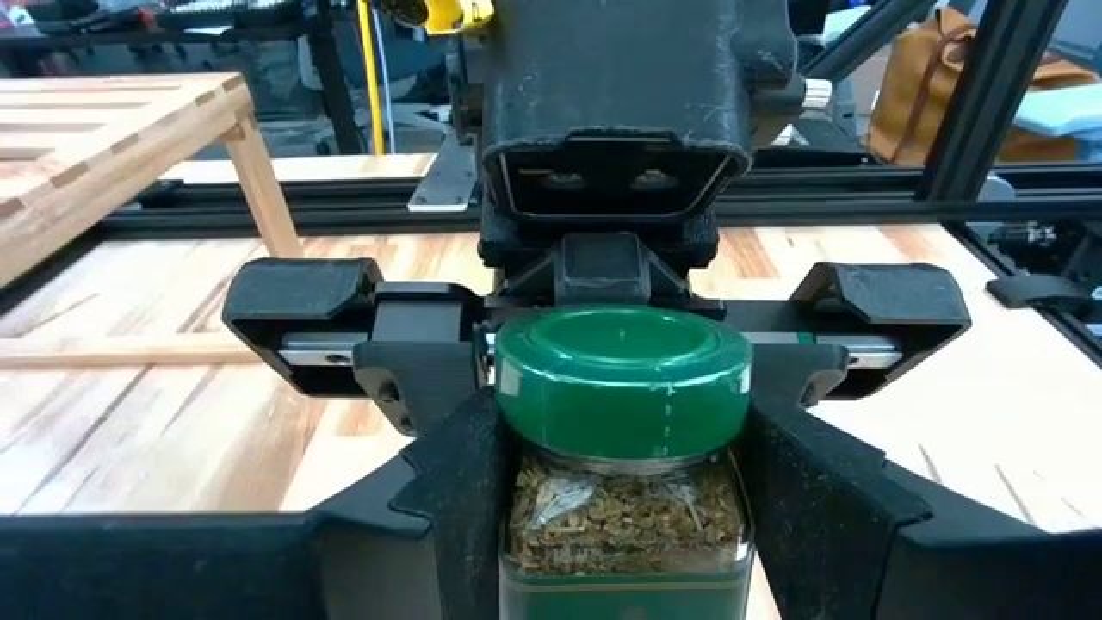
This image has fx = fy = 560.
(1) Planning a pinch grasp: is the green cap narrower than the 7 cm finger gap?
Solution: Yep.
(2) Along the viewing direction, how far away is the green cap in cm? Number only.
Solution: 8.0
